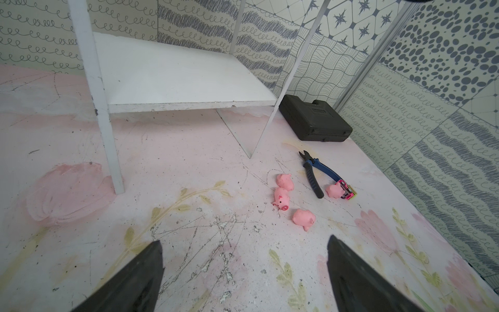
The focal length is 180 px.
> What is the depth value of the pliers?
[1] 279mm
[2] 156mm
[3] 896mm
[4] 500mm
4
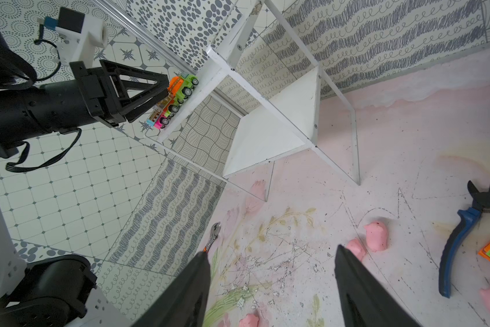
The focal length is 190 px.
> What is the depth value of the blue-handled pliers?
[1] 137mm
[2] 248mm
2
